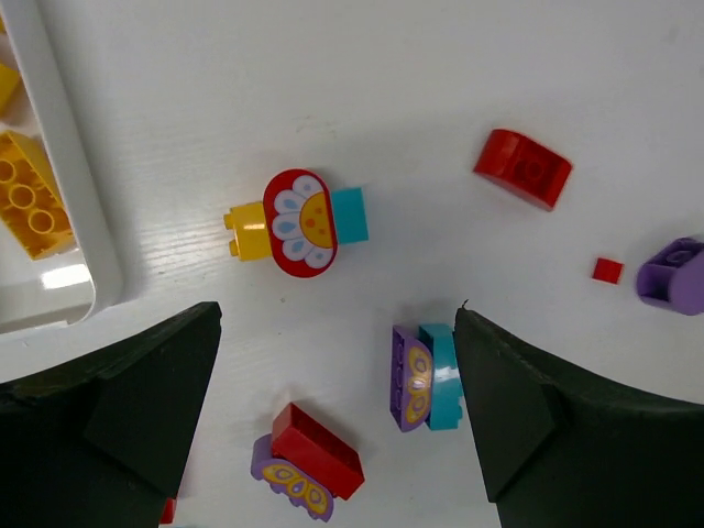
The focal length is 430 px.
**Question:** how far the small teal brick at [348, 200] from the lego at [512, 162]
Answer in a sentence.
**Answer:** Measured point to point, the small teal brick at [348, 200] and the lego at [512, 162] are 11.2 centimeters apart.

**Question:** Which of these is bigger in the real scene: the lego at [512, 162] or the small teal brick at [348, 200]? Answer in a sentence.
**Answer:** In actual size, the bigger of the small teal brick at [348, 200] and the lego at [512, 162] is the lego.

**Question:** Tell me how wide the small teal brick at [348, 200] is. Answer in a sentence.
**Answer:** The small teal brick at [348, 200] is roughly 1.8 centimeters across.

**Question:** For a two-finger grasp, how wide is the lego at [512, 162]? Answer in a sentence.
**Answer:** For the lego at [512, 162], the width is 3.3 centimeters.

